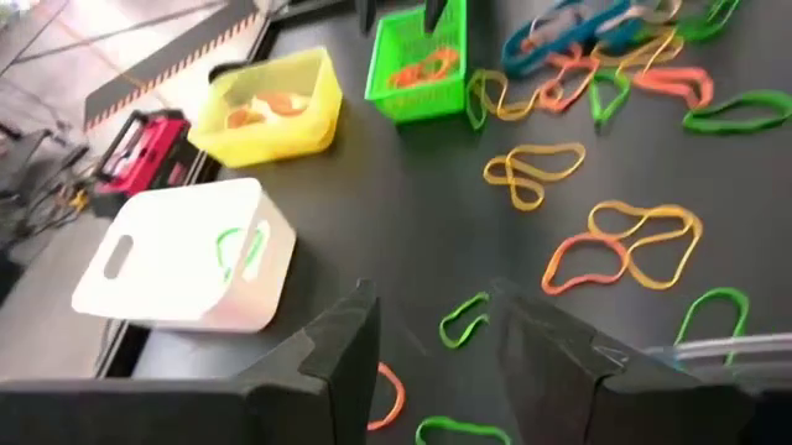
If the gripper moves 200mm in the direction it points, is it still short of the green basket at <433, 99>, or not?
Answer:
yes
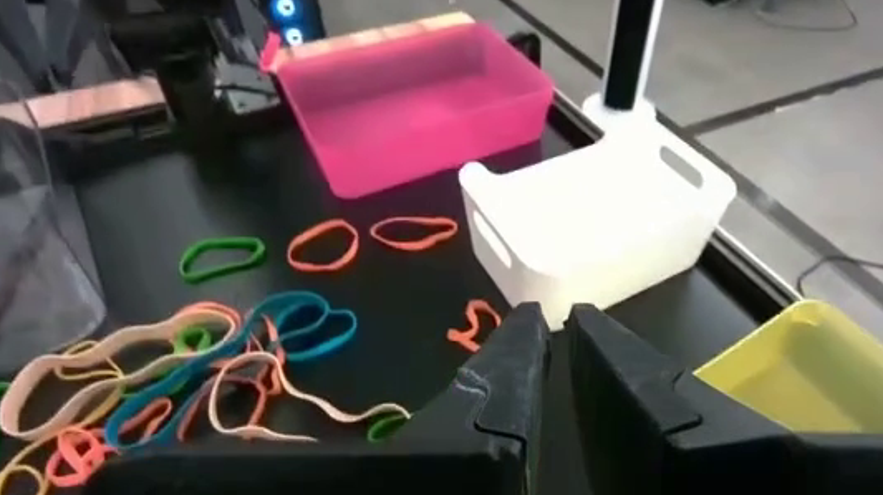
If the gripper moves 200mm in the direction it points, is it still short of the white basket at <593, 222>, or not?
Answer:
yes
